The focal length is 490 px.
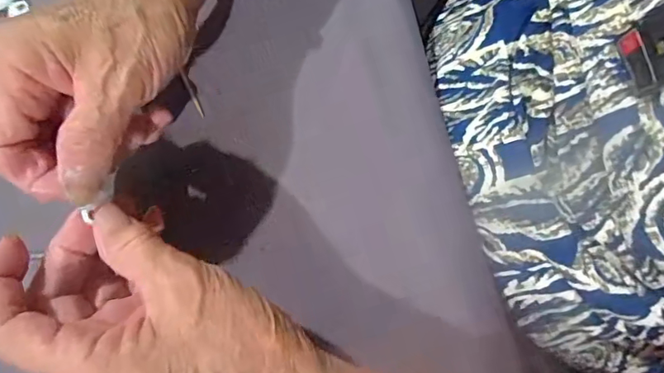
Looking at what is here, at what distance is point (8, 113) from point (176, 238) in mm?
103

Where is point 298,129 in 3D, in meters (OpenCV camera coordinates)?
(-0.020, -0.034, 0.288)

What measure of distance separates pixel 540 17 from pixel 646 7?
0.063m

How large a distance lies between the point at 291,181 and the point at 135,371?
13.0cm

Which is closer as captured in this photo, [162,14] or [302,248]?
[162,14]

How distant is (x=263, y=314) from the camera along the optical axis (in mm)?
204

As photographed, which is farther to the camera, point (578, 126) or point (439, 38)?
point (439, 38)

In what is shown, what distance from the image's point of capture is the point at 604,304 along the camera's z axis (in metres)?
0.261

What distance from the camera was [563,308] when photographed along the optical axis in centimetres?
28.9

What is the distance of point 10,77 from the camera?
0.197 metres

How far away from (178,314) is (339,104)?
157 mm

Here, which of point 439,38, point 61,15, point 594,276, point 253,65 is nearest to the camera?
point 61,15

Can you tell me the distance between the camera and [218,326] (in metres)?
0.192

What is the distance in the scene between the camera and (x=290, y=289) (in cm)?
26.8

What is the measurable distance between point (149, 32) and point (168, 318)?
119mm

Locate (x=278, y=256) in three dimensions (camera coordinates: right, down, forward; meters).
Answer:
(-0.029, 0.038, 0.273)

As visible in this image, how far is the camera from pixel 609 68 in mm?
206

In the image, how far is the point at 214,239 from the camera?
0.895ft

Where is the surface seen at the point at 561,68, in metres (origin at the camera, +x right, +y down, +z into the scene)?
(0.111, -0.057, 0.231)

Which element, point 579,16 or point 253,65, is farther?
point 253,65

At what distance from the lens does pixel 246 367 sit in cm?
19.0

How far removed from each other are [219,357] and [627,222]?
181 mm

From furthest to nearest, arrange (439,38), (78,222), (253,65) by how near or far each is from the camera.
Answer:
(439,38), (253,65), (78,222)
